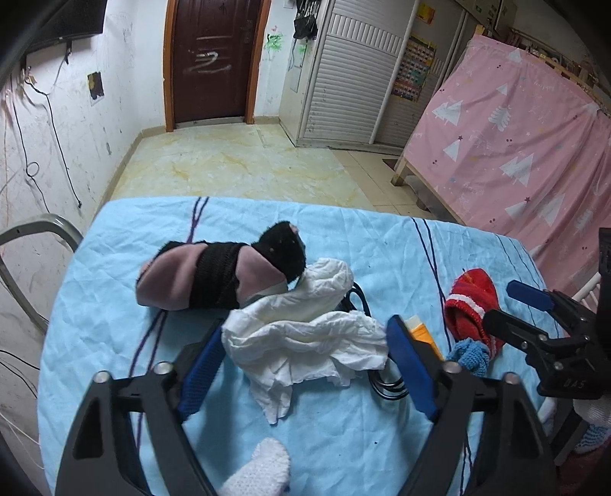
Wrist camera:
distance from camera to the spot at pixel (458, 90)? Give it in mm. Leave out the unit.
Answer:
1009
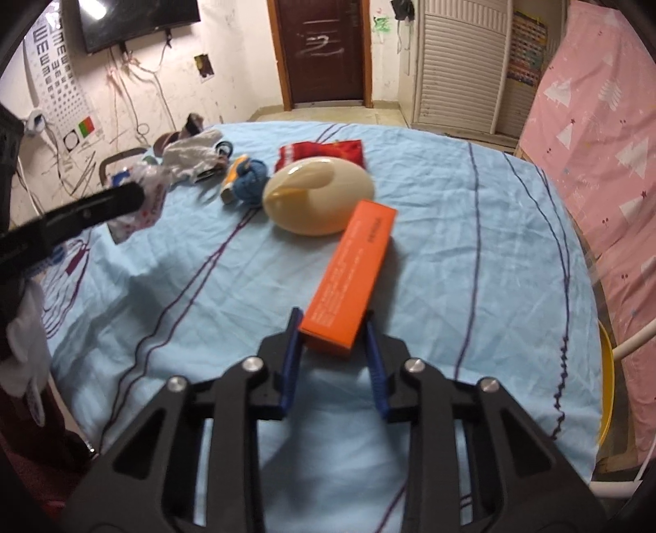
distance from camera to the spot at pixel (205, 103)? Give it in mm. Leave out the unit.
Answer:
1358
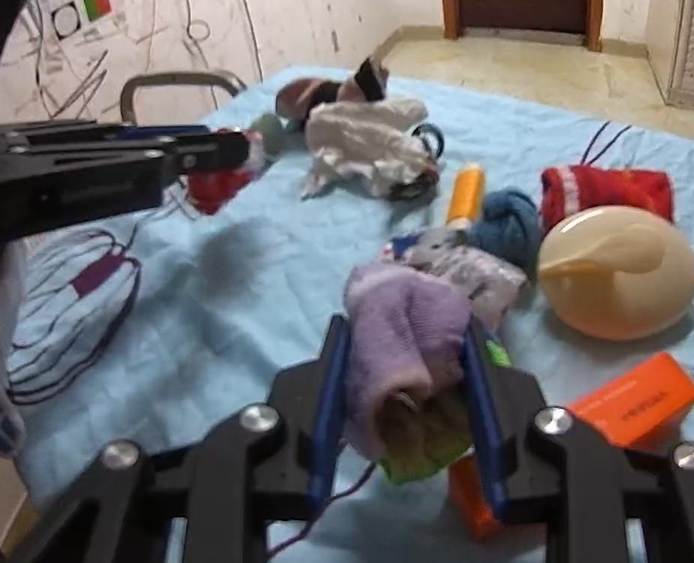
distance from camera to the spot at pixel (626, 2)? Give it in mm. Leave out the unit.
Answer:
1769
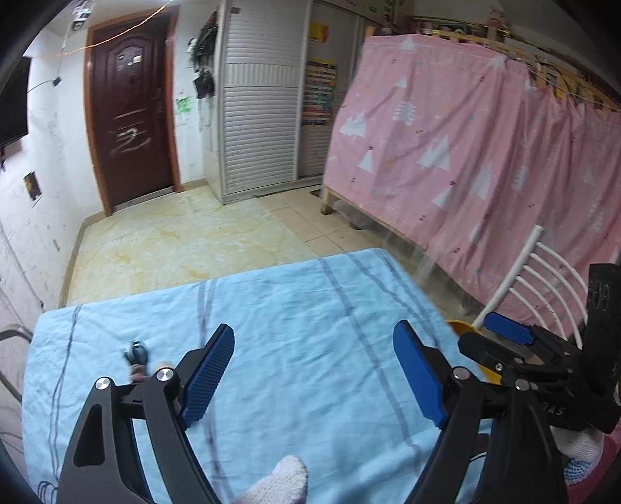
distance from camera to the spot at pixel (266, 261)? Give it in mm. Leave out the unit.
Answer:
1469
